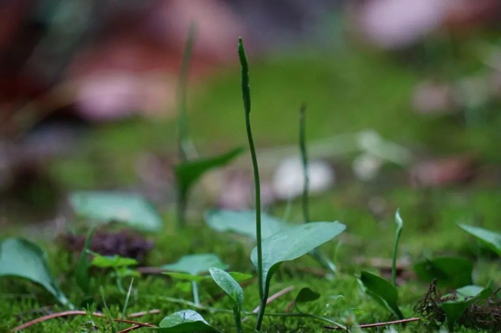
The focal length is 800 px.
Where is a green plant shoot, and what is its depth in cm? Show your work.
Pixel: (252, 155)
Edge pixels: (240, 37), (262, 297)
Size in pixels = √((262 - 240)² + (297 - 37)²) = 261 px
Real size ≈ 8.3 cm
Distance = focal length · real size / size in pixels = 800 · 8.3 / 261 = 25.4 cm
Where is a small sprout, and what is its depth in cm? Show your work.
Pixel: (396, 247)
Edge pixels: (393, 285), (399, 209)
Size in pixels = √((399 - 393)² + (285 - 209)²) = 76 px
Real size ≈ 2.8 cm
Distance = focal length · real size / size in pixels = 800 · 2.8 / 76 = 29.5 cm
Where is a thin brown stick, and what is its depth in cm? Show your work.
Pixel: (379, 324)
Edge pixels: (324, 328), (420, 320)
Size in pixels = √((420 - 324)² + (328 - 320)²) = 96 px
Real size ≈ 3.3 cm
Distance = focal length · real size / size in pixels = 800 · 3.3 / 96 = 27.5 cm
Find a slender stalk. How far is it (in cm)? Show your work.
Pixel: (184, 116)
Edge pixels: (180, 225), (192, 22)
Size in pixels = √((192 - 180)² + (225 - 22)²) = 203 px
Real size ≈ 10.3 cm
Distance = focal length · real size / size in pixels = 800 · 10.3 / 203 = 40.6 cm
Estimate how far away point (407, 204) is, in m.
0.437
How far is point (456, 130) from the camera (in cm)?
55.8
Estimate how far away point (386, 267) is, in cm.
35.3
